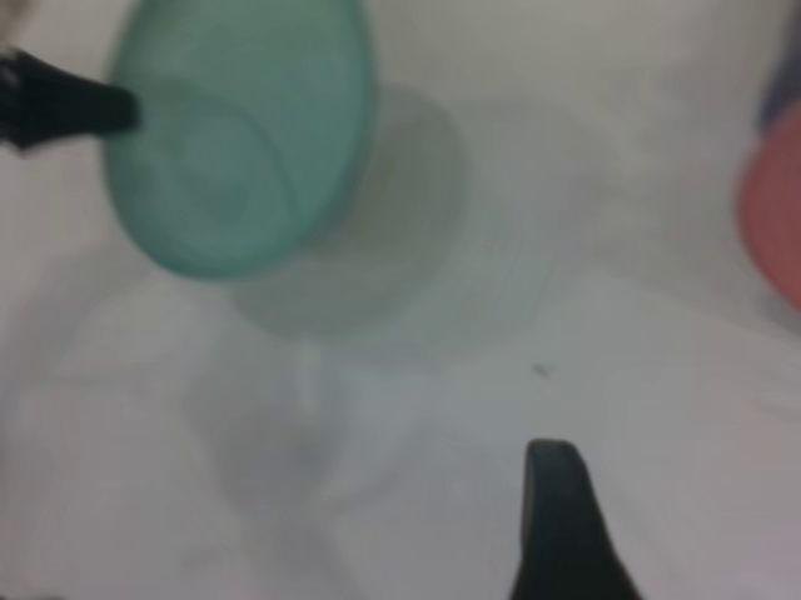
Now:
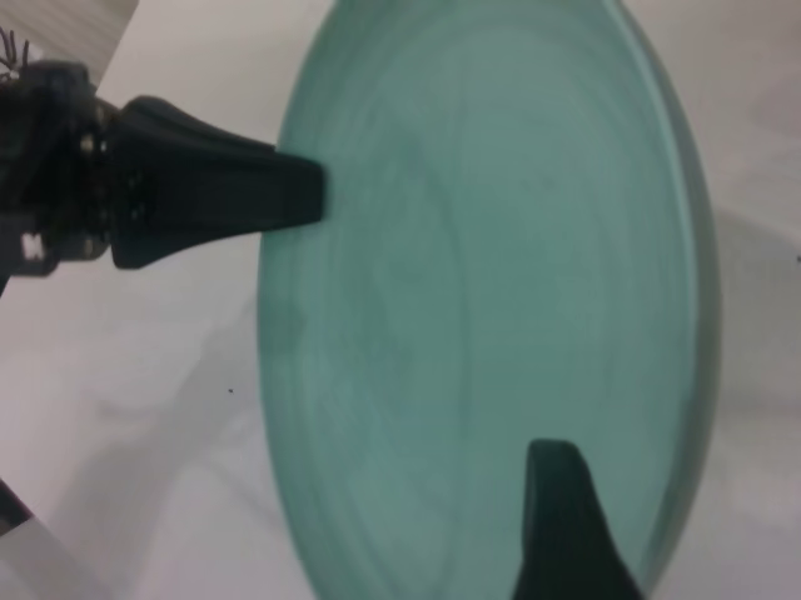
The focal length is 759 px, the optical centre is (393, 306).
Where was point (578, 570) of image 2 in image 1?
on the gripper
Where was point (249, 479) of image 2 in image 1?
[150, 475]
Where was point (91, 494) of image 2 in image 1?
out of view
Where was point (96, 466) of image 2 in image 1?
out of view
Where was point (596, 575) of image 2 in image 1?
on the gripper
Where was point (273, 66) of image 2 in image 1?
hidden
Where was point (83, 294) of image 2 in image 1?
out of view
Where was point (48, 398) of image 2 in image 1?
out of view
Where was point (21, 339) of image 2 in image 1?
out of view
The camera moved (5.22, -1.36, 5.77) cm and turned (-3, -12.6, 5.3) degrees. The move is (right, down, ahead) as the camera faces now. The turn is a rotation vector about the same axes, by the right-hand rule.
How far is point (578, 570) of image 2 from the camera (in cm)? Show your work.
Match in image 1: it moves with the camera, so can't triangulate
Estimated depth: about 8.8 cm
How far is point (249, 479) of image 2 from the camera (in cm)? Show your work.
Match in image 1: (150, 475)
Lens distortion: small
Corrected for the turn = (150, 475) rotated by (3, 12.6, -5.3) degrees = (340, 441)
Shift in x = 340 - 249 = 91 px
Pixels from centre = 340 - 393 = -53 px
Depth = (focal length * move right - pixels from centre * move ahead) / shift = (759 * 5.22 - (-53) * 5.77) / 91 = (3961.98 - (-305.81)) / 91 = 4267.79 / 91 = 46.9 cm
